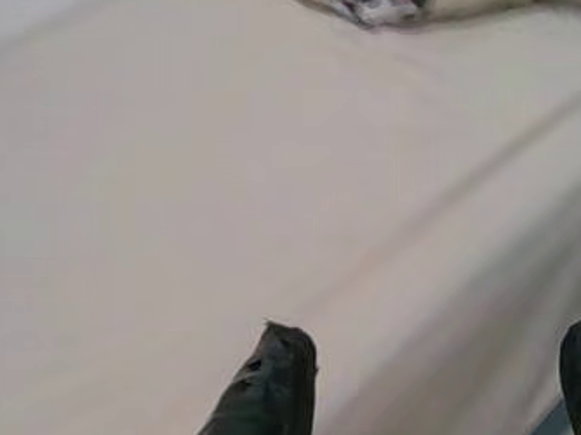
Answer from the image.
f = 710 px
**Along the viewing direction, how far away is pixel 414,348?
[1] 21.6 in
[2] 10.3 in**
1

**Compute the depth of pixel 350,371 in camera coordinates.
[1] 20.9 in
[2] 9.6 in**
1

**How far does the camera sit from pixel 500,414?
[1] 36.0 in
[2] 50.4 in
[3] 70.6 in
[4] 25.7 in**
4

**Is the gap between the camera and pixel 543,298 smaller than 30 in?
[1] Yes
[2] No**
1

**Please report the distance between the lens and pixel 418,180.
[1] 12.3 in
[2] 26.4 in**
2

